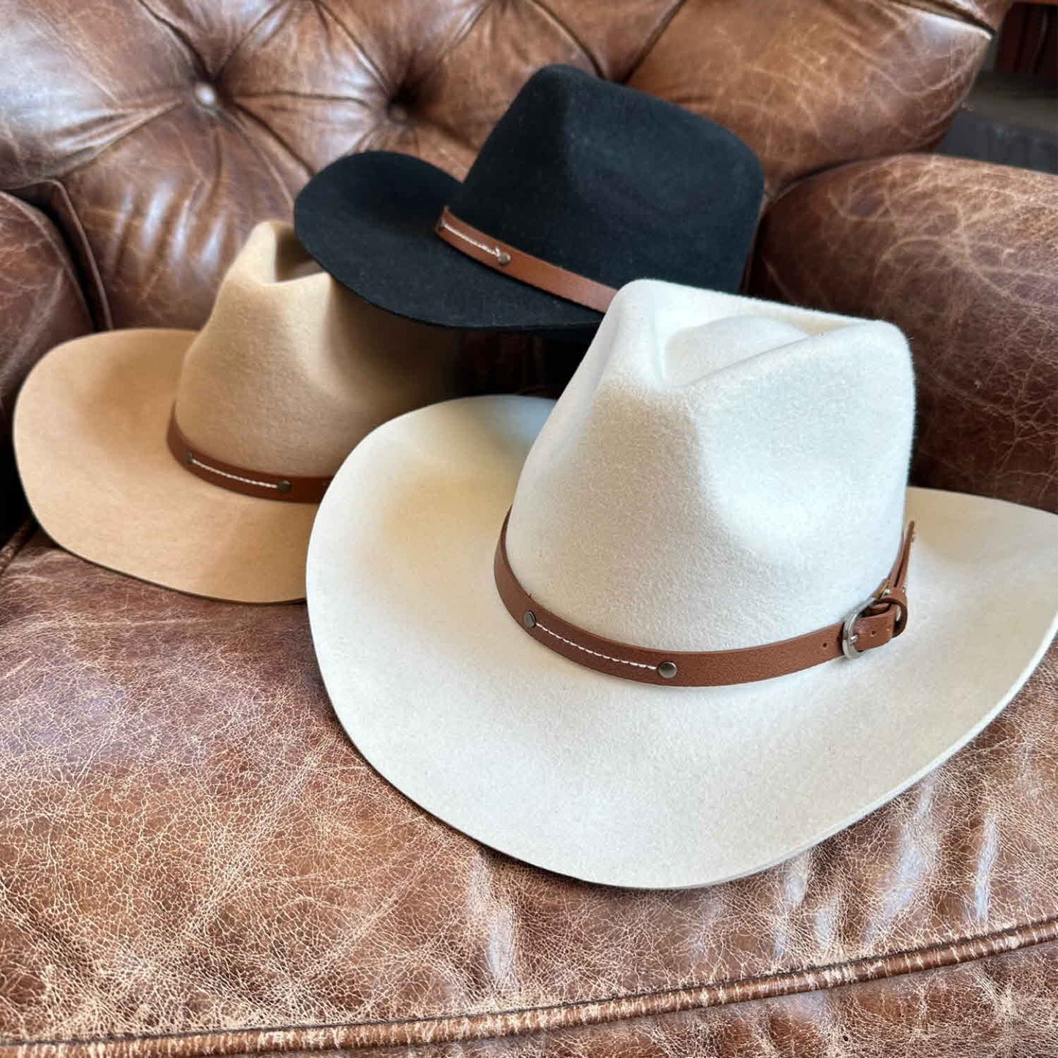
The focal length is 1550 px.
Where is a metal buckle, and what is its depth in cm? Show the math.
Position in the image: (855, 617)
Opposite edges: (841, 652), (887, 582)
Size in the image = √((887 - 841)² + (652 - 582)²) = 84 px
Physical size ≈ 3.7 cm
Depth = focal length × physical size / size in the image = 1550 × 3.7 / 84 = 68.3 cm
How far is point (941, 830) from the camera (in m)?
0.651
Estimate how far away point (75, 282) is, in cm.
93.0
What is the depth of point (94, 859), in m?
0.635
